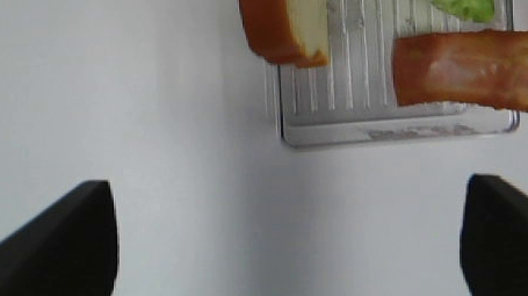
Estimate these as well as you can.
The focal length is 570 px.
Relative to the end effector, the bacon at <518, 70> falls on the right.
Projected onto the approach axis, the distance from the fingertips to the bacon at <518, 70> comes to 18.3 centimetres.
